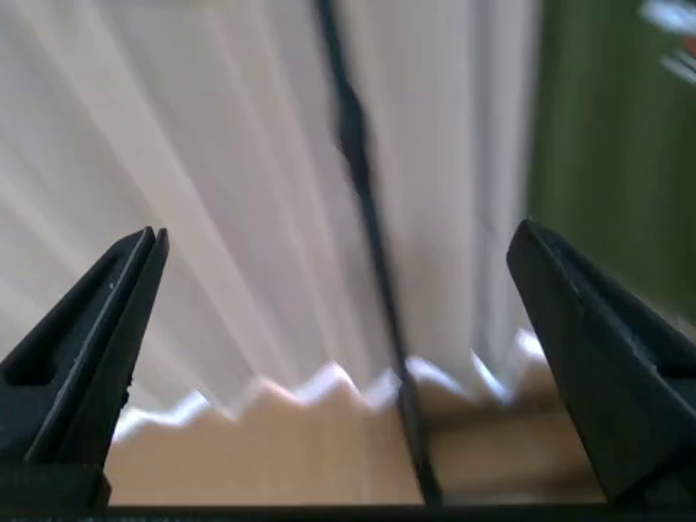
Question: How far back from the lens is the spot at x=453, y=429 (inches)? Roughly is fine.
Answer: approximately 45 inches

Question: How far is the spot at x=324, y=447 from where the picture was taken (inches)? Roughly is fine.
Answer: approximately 46 inches

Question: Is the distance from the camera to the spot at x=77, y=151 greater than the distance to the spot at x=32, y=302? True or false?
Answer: false

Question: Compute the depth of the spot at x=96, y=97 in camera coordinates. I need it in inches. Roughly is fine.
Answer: approximately 23 inches

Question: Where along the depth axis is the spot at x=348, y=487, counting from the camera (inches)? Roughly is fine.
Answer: approximately 43 inches

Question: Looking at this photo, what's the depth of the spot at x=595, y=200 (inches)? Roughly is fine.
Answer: approximately 29 inches

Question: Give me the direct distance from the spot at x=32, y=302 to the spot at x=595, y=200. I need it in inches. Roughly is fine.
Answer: approximately 39 inches

